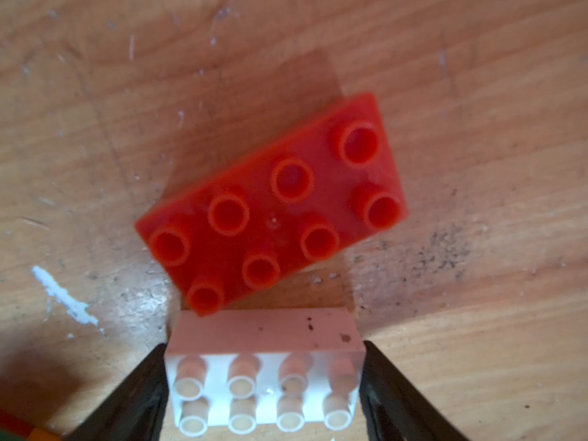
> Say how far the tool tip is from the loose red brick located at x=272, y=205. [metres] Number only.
0.064
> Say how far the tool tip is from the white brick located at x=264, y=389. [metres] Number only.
0.012
